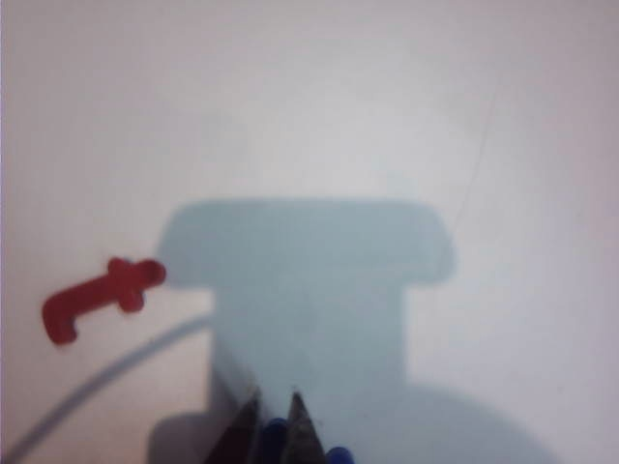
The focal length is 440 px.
> Report the point-to-point distance between the small flat blue plastic letter seen at column 279, row 425 and the spot at pixel column 356, row 26. In cm, please.
11.7 centimeters.
> Depth of the spot at pixel column 93, row 382 from the viewer, in cm?
11.5 centimeters.
> Work out how far the spot at pixel column 252, row 369 is from the camera's viewpoint. In cm, please.
11.8 centimeters.
> The small flat blue plastic letter seen at column 279, row 425 or the spot at pixel column 356, row 26, farther from camera?
The spot at pixel column 356, row 26.
> How far from the camera would you say the spot at pixel column 296, row 374 is, in cm?
11.9 centimeters.
> Estimate how far from the lens the spot at pixel column 308, row 92 is. In cm, please.
13.1 centimeters.
> Looking at this photo, what's the depth of the spot at pixel column 487, row 276, in cm?
12.8 centimeters.
